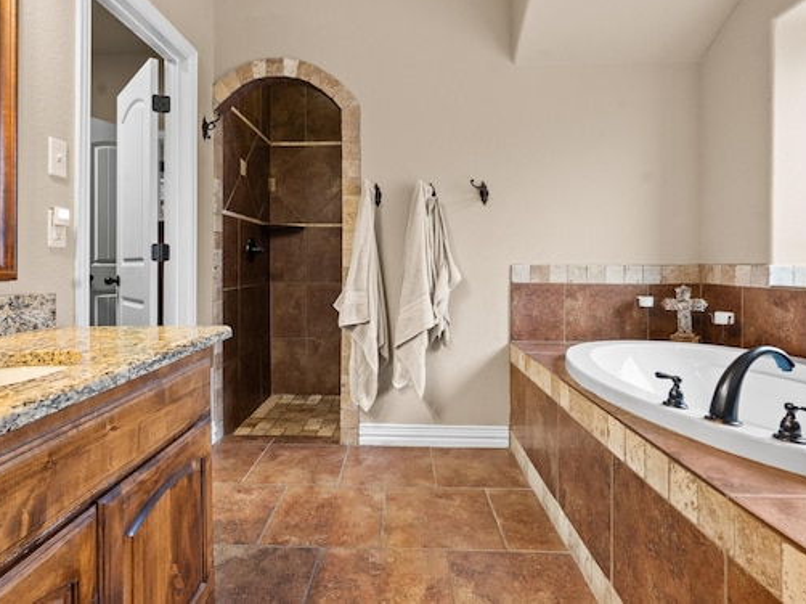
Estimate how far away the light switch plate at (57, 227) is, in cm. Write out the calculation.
Opposite edges: (59, 207), (57, 248)
Physical size ≈ 12.0 cm
Size in the image = √((59 − 57)² + (248 − 207)²) = 41 px
Focal length ≈ 470 px
Distance from the camera = focal length × physical size ÷ size in the image = 470 × 12.0 ÷ 41 = 137.6 cm
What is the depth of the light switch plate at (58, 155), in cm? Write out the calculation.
Opposite edges: (57, 137), (57, 177)
Physical size ≈ 11.8 cm
Size in the image = 177 − 137 = 40 px
Distance from the camera = focal length × physical size ÷ size in the image = 470 × 11.8 ÷ 40 = 138.7 cm
